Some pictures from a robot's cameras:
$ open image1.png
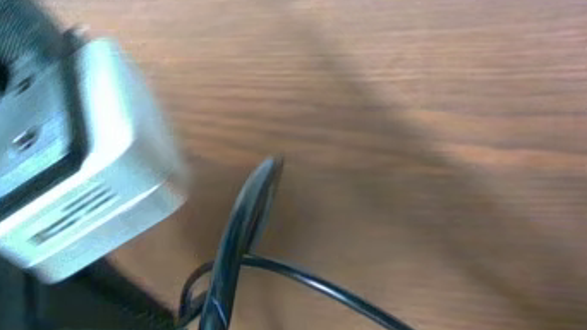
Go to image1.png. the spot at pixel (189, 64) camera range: 481 mm.
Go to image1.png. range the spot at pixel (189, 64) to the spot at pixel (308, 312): 249 mm.
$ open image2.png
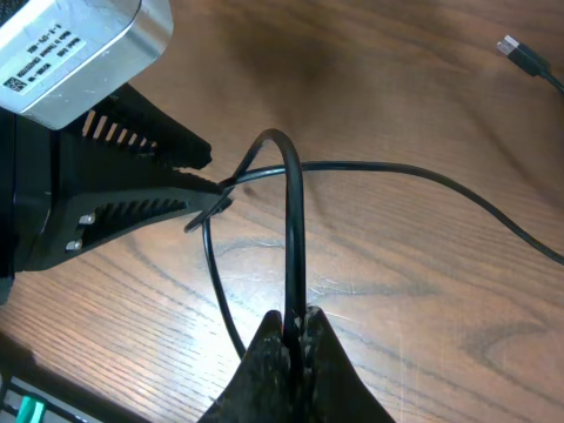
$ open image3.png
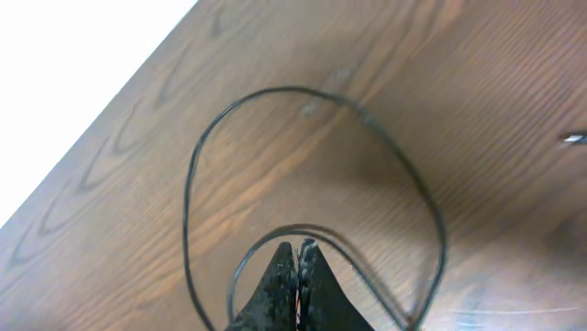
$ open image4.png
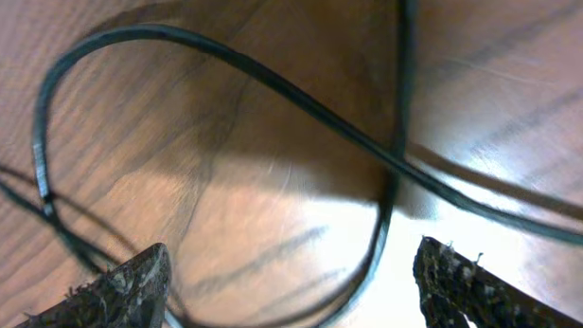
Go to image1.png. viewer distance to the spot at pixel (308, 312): 335 mm.
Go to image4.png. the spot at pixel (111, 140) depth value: 130 mm.
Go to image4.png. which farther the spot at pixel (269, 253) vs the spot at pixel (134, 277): The spot at pixel (269, 253).
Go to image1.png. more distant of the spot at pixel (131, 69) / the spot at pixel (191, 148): The spot at pixel (191, 148).
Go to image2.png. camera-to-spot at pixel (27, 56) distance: 84 mm.
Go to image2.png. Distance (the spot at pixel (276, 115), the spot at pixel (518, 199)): 213 mm.
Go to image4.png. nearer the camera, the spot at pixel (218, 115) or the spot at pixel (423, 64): The spot at pixel (423, 64).
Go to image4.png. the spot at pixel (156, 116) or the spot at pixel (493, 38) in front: The spot at pixel (493, 38).
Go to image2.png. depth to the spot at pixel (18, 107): 100 mm.
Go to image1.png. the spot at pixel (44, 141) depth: 102 mm.
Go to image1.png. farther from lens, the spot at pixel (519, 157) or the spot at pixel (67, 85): The spot at pixel (519, 157).
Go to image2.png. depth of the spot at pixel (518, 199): 299 mm.
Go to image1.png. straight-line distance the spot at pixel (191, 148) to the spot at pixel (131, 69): 303 mm.
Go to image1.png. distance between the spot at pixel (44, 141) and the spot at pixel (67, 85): 15 mm.
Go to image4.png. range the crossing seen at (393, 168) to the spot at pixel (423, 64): 35 mm.
